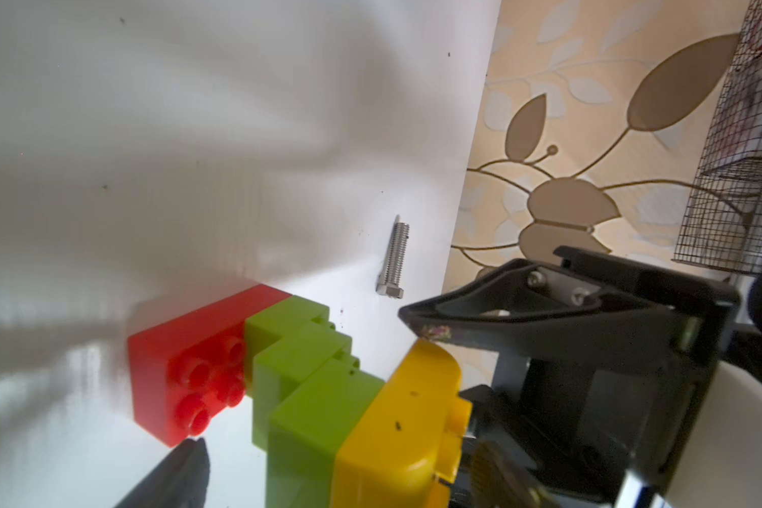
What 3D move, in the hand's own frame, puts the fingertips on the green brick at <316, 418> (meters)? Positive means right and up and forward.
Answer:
[-0.006, +0.020, -0.005]
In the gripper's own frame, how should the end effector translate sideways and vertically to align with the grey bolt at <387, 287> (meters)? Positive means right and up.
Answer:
[+0.040, -0.060]
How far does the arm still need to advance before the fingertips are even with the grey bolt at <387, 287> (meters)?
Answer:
0.191
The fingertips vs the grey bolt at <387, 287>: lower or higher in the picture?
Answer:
lower
